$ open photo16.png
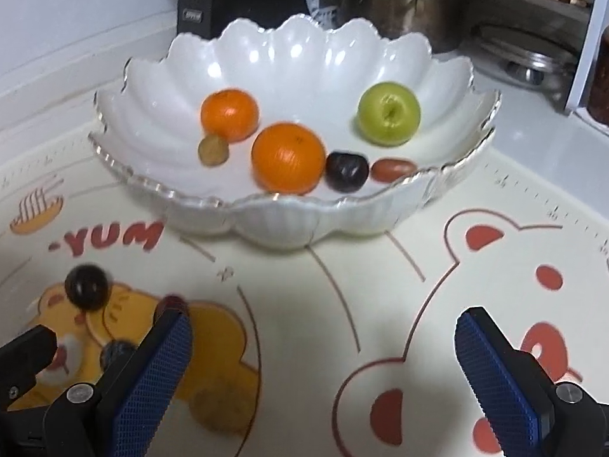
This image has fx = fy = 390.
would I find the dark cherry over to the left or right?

left

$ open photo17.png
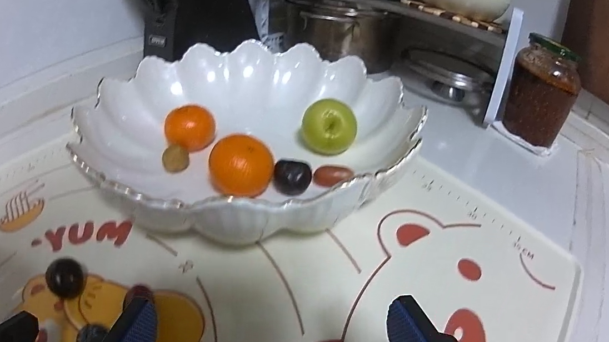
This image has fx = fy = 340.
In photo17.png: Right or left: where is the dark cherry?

left

